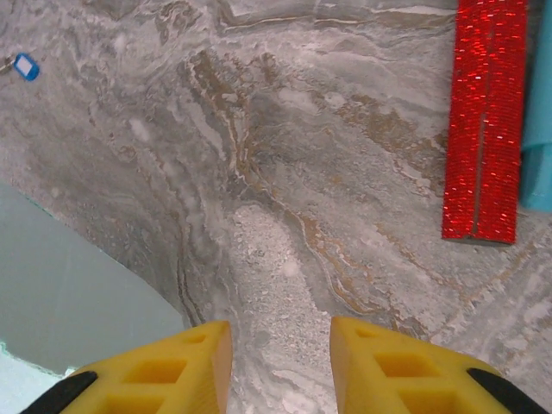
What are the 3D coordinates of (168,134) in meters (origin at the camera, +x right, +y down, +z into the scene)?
(-0.101, -0.068, 0.312)

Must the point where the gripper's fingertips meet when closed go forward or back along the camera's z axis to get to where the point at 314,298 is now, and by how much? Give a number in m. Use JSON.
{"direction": "forward", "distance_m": 0.148}

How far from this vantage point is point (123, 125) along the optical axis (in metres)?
0.332

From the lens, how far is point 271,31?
297 millimetres

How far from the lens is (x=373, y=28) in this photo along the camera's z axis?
267 mm

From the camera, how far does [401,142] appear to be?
0.243 metres

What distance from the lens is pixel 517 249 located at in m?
0.208

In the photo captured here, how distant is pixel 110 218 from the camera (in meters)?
0.314

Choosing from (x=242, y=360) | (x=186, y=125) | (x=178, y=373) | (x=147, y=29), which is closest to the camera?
(x=178, y=373)

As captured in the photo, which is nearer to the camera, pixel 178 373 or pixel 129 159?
pixel 178 373

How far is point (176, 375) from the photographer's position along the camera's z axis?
0.237ft

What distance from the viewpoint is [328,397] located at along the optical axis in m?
0.226

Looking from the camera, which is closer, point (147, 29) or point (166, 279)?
point (166, 279)

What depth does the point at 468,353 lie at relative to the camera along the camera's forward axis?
0.675 feet

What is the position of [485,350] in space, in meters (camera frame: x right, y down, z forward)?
(0.127, 0.087, 0.203)

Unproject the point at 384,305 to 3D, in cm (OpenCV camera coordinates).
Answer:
(7.2, 6.6, 22.6)

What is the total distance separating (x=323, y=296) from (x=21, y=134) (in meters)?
0.381

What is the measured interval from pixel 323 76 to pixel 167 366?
253mm

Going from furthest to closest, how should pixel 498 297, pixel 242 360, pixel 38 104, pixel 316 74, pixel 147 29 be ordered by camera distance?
pixel 38 104 → pixel 147 29 → pixel 316 74 → pixel 242 360 → pixel 498 297

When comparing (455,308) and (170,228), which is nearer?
(455,308)

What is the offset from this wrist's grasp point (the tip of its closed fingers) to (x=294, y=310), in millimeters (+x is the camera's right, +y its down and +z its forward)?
(12, 39, 151)

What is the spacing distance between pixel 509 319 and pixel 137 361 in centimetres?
21.9

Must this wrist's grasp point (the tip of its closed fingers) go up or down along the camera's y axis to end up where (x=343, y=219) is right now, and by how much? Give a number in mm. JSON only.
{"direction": "up", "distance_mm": 27}

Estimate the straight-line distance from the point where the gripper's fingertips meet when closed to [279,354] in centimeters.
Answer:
16.4

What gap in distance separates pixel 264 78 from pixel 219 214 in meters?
0.124

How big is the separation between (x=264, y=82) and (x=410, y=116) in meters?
0.125

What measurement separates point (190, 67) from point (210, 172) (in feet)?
0.359
